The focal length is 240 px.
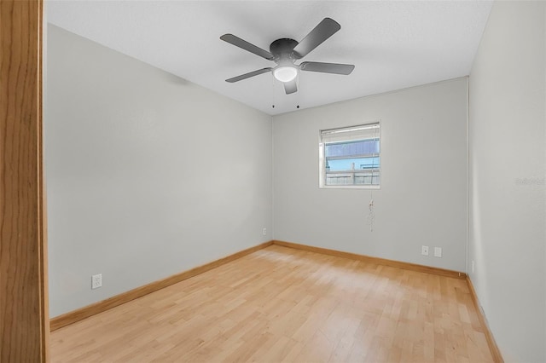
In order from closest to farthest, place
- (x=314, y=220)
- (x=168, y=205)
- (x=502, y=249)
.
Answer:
(x=502, y=249), (x=168, y=205), (x=314, y=220)

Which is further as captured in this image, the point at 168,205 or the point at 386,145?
the point at 386,145

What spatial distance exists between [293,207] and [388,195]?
153cm

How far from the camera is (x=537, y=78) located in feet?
3.30

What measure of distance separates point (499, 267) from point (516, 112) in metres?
0.95

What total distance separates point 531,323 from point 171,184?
2891 mm

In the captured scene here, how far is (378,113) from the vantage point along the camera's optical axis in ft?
10.8

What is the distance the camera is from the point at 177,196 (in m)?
2.75

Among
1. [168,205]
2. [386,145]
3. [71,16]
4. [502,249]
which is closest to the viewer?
[502,249]

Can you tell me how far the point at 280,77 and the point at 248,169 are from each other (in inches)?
75.6

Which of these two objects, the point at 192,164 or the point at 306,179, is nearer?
the point at 192,164

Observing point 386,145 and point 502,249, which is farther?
point 386,145

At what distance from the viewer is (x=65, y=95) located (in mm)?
1898

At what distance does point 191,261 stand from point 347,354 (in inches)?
78.5

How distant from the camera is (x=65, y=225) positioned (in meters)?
1.89

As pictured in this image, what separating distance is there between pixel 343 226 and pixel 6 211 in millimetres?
3537

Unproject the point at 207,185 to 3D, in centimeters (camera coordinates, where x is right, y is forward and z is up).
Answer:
(-87, 313, -5)

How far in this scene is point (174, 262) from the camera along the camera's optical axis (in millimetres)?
2689

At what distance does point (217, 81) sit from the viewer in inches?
114

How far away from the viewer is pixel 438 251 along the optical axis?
2.86 metres

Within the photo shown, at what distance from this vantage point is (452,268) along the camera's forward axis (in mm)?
2787

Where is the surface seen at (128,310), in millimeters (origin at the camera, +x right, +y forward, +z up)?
(-1285, 2096, -1149)

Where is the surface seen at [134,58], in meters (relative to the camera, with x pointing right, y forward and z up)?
(-1.38, 2.34, 1.22)
